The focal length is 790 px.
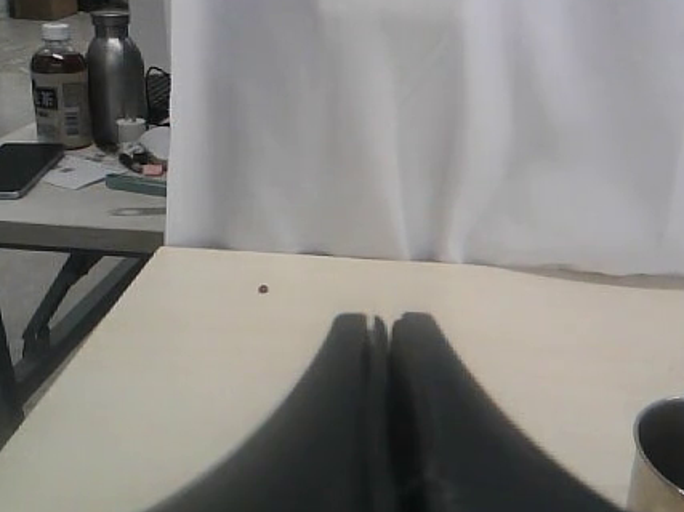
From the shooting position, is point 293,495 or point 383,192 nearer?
point 293,495

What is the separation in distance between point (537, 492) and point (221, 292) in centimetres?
60.7

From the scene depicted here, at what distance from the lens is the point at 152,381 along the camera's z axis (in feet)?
1.794

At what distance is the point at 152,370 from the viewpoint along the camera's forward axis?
0.559 m

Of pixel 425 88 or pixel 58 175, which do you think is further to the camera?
pixel 58 175

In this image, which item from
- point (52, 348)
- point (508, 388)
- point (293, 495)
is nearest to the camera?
point (293, 495)

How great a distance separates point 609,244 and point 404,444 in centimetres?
64.0

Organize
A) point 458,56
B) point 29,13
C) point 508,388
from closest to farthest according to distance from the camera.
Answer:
point 508,388
point 458,56
point 29,13

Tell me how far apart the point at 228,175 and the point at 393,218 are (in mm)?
152

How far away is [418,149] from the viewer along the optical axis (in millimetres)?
673

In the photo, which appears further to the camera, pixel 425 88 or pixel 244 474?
pixel 425 88

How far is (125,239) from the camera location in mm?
824

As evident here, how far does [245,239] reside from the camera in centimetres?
73.4

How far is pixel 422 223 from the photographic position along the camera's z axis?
707mm

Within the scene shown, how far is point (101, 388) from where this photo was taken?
1.775ft

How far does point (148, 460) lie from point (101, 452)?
29 mm

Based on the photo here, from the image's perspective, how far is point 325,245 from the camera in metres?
0.725

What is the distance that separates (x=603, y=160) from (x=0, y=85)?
3.592m

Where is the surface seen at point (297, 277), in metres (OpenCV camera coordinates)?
(-0.039, 0.018, 0.691)

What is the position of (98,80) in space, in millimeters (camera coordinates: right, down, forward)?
(-317, -230, 1042)

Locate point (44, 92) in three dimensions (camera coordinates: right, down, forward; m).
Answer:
(-0.385, -0.214, 1.043)

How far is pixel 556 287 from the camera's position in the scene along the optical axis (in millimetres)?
677

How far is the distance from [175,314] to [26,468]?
18.3cm
